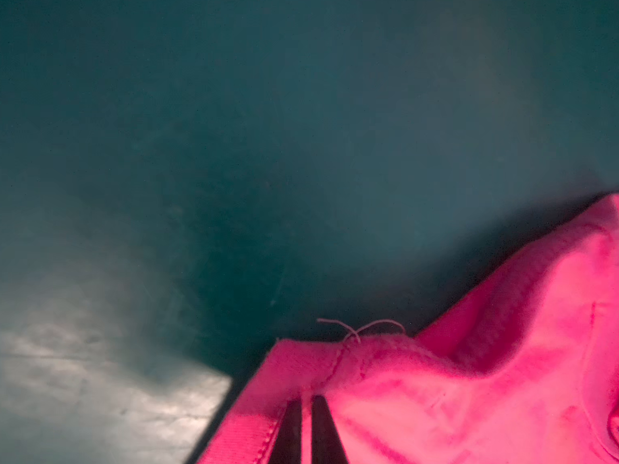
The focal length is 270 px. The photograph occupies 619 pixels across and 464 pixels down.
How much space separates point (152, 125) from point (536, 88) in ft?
0.369

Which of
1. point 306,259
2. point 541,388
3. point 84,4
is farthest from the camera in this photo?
point 541,388

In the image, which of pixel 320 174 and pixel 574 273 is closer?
pixel 320 174

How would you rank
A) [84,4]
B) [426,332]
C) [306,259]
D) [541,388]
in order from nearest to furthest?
[84,4] < [306,259] < [426,332] < [541,388]

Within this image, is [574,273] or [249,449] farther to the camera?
[574,273]

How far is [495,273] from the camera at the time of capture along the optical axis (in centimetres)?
11.0

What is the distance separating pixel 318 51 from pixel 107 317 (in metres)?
0.082

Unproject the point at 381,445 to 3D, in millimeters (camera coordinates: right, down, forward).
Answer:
(28, 78, 101)

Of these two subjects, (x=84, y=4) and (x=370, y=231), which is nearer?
(x=84, y=4)

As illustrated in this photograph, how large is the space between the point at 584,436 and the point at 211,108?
0.836 feet

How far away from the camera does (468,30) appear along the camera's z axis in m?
0.078

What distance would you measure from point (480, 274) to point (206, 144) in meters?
0.107

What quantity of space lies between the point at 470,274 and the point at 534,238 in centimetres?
3.3

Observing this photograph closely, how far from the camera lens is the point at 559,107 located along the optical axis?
3.74 inches

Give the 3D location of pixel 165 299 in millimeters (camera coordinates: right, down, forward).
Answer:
(-38, 17, 70)

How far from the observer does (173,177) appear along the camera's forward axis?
0.064m

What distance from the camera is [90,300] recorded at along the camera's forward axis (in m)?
0.066

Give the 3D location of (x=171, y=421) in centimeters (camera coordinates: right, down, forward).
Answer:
(-4.4, 5.6, 8.1)

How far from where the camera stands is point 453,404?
106 mm

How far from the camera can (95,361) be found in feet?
0.230

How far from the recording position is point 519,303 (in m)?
0.106

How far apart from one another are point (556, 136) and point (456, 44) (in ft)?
0.174

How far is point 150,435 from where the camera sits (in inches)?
3.16
